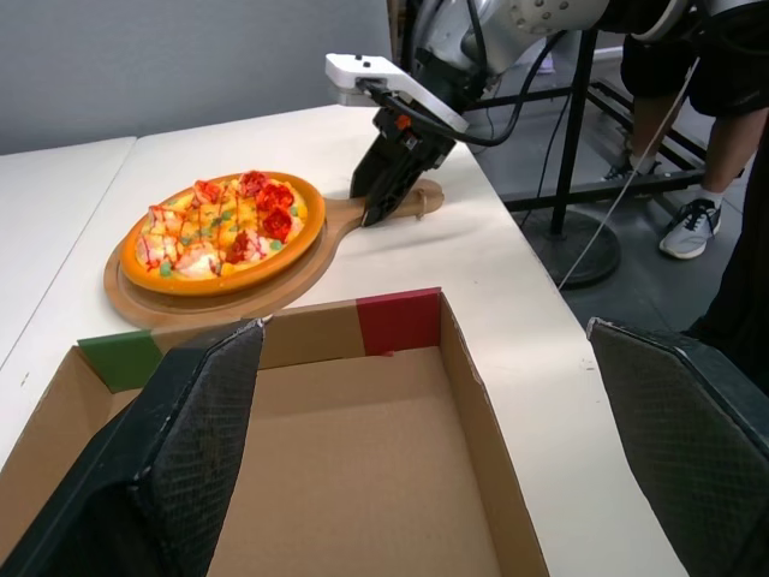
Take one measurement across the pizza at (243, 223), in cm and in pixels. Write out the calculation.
Physical span ≈ 13.9 cm
Endpoints: (135, 242), (306, 212)
Span in the image = √((306 - 135)² + (242 - 212)²) = 174 px
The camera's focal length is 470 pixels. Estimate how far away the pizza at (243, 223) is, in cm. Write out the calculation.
Depth = focal length · physical span / span in the image = 470 · 13.9 / 174 = 37.5 cm
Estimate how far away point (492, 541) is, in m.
0.21
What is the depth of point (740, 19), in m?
0.28
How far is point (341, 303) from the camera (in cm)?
27.2
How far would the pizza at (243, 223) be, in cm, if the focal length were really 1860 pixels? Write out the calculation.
Depth = focal length · physical span / span in the image = 1860 · 13.9 / 174 = 148.6 cm
